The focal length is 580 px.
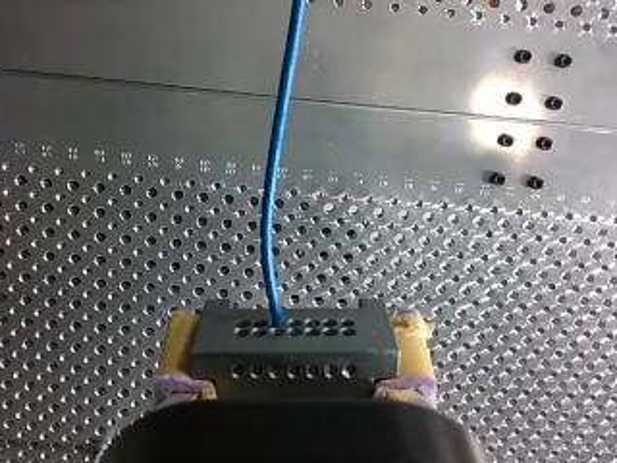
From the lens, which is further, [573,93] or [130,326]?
[130,326]

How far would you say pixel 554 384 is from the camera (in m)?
0.516

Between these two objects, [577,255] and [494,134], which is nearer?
[494,134]

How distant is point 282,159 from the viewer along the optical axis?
17.67 inches

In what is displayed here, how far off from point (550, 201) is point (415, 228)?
10.7cm

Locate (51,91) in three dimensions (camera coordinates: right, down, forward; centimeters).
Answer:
(-19.0, -10.3, 42.8)

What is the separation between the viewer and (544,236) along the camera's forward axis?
0.476m

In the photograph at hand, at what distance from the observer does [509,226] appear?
1.551 ft

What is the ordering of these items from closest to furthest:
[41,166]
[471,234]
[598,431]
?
1. [41,166]
2. [471,234]
3. [598,431]

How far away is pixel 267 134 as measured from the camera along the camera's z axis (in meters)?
0.443

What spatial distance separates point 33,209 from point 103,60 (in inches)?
5.06

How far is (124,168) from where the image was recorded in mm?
446

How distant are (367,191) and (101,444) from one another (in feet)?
1.070

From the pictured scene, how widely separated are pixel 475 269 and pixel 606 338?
0.442 feet

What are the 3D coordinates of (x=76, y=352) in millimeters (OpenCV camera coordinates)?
(-198, 103, 487)

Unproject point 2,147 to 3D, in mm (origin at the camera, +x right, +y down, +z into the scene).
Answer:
(-232, -64, 437)

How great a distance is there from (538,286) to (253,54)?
0.296 m

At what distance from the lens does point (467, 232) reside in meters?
0.473

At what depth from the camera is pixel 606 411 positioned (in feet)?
1.726

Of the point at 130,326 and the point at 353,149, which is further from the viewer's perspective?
the point at 130,326

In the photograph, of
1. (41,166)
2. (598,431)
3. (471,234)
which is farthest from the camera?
(598,431)

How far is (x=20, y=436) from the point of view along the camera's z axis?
50.8cm
